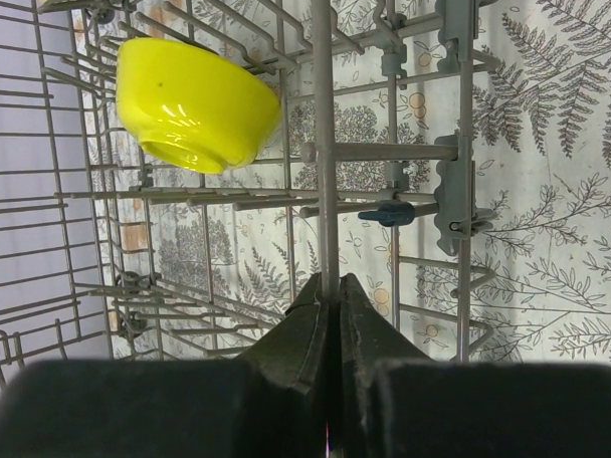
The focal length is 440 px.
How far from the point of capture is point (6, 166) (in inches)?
25.06

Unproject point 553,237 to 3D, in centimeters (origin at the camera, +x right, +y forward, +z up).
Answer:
(12.9, 21.6, -0.4)

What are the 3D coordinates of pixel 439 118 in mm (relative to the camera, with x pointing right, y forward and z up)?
(80, 254, 66)

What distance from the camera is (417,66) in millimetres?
261

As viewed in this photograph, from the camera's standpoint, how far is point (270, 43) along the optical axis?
1.097ft

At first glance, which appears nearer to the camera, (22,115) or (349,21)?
(349,21)

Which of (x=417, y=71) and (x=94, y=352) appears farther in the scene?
(x=94, y=352)

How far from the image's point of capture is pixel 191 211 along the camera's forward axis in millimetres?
467

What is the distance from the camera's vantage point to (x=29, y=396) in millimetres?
34

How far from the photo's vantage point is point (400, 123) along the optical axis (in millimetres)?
274

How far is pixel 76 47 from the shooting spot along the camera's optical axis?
0.638 meters

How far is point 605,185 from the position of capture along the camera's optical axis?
0.196m

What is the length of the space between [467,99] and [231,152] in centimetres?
14.7

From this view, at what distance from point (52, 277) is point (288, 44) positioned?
21.35 inches

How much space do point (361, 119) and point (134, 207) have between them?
369 mm

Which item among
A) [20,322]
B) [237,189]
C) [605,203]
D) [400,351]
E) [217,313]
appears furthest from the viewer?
[20,322]

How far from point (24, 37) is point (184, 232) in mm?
422

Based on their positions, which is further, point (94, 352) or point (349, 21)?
point (94, 352)

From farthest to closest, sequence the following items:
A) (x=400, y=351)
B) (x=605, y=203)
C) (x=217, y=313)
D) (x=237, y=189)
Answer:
(x=217, y=313) → (x=237, y=189) → (x=605, y=203) → (x=400, y=351)

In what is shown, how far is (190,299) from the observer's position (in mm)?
485

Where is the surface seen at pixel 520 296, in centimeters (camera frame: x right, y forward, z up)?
(11.9, 23.1, -3.8)

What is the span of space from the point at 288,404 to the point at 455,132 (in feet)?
0.767

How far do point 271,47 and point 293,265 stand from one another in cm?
17.1
